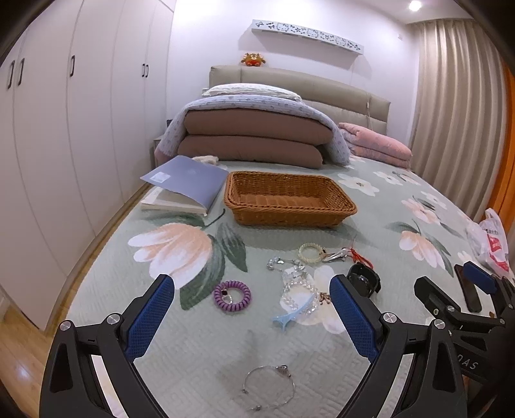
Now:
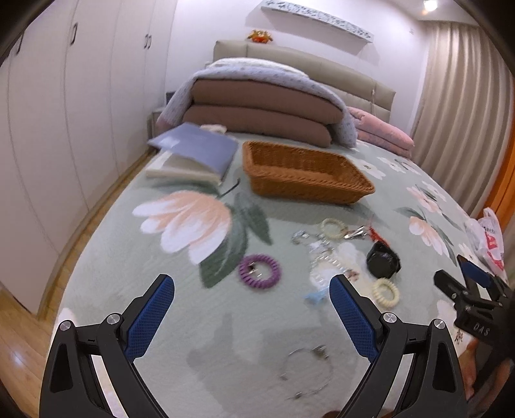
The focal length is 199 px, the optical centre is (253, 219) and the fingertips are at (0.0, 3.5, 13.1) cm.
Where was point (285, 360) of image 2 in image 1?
[248, 376]
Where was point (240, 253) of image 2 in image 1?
[217, 280]
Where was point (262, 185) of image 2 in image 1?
[241, 216]
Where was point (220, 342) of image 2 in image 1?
[192, 357]
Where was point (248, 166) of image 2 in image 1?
[229, 198]
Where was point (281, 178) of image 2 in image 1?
[258, 208]
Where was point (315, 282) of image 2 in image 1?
[285, 305]
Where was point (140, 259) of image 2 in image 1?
[133, 285]
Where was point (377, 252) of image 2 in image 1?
[353, 274]
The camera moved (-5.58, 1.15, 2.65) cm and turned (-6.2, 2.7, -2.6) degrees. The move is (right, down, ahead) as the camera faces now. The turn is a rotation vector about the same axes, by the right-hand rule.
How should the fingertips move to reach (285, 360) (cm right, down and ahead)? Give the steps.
In image 1: (248, 376)
Lens distortion: too large to triangulate
Depth by eye ≈ 16.8 cm
Right of the camera ≈ 3.4 cm
Down from the camera ≈ 14.7 cm
Offset = (right, down, depth) - fingertips = (3.4, 14.7, 16.8) - (0.0, 3.5, 13.1) = (3.4, 11.2, 3.7) cm
Would the fingertips close on that exact spot? no
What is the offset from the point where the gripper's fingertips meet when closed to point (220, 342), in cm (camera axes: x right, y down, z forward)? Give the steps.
In image 1: (192, 357)
Lens distortion: too large to triangulate
Depth by eye ≈ 17.4 cm
Right of the camera ≈ -3.3 cm
Down from the camera ≈ 12.6 cm
Offset = (right, down, depth) - fingertips = (-3.3, 12.6, 17.4) - (0.0, 3.5, 13.1) = (-3.3, 9.1, 4.3) cm
Would the fingertips close on that exact spot? no
